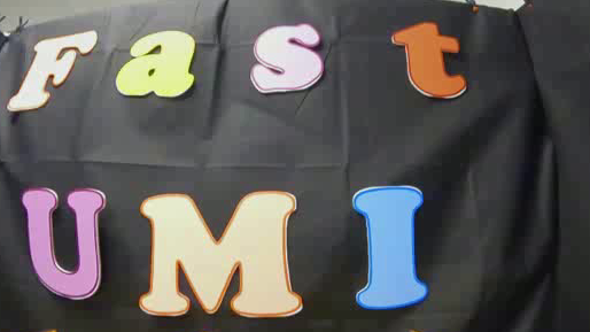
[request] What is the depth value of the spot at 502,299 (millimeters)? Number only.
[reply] 772
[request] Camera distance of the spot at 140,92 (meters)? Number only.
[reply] 1.056
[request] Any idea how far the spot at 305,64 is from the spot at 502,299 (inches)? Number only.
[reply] 36.6
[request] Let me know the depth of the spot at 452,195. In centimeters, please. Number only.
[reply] 88.6
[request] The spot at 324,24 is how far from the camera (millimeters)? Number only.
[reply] 1141
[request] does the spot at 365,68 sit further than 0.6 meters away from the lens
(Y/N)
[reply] Y.
